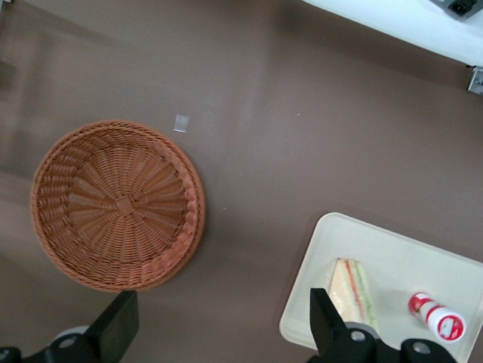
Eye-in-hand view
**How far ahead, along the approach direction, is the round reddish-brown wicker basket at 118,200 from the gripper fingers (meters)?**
0.374 meters

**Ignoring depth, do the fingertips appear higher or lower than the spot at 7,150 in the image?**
Lower

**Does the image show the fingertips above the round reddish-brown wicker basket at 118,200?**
No

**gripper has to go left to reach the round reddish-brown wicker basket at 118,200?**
Yes

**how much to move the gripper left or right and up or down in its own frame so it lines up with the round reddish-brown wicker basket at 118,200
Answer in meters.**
Left by 0.217 meters, down by 0.037 meters

